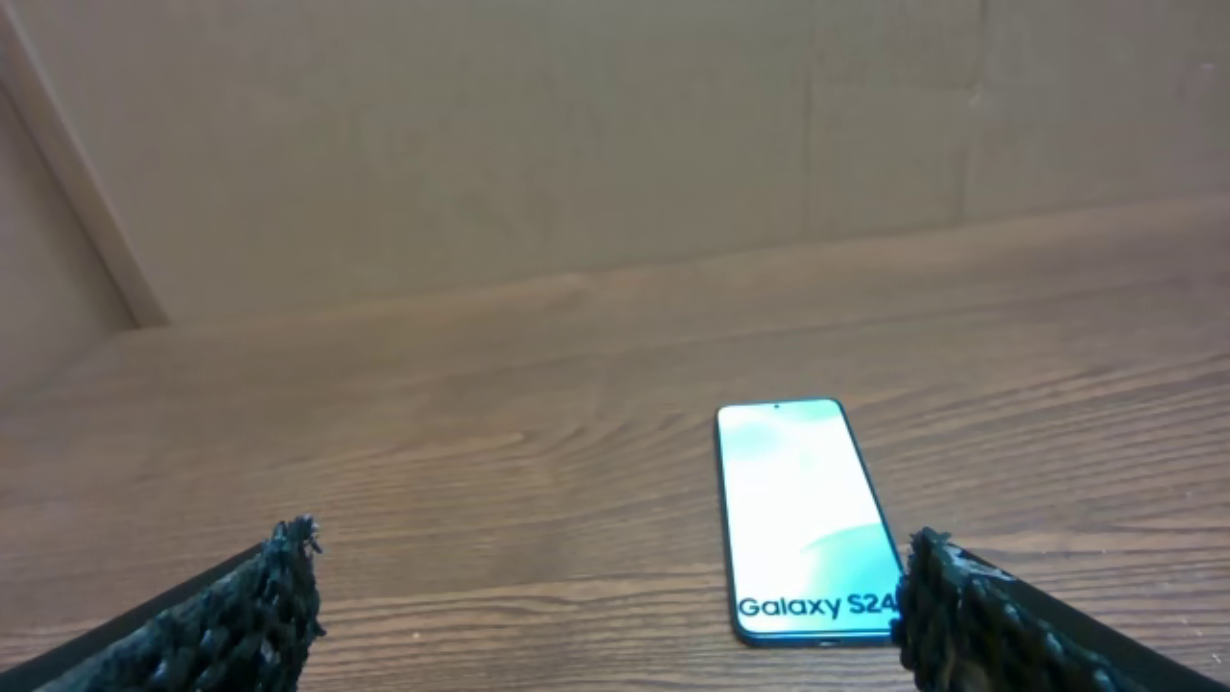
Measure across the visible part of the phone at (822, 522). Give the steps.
Physical span ≈ 7.4 cm
Endpoints: (726, 530), (883, 518)
Span in the image = √((883 − 726)² + (530 − 518)²) = 157 px
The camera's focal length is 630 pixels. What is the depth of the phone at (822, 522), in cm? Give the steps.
Depth = focal length × physical span ÷ span in the image = 630 × 7.4 ÷ 157 = 29.7 cm
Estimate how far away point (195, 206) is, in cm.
57.1
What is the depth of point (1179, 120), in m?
0.554
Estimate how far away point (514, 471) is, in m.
0.375
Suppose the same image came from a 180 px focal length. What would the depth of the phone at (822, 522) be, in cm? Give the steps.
Depth = focal length × physical span ÷ span in the image = 180 × 7.4 ÷ 157 = 8.5 cm
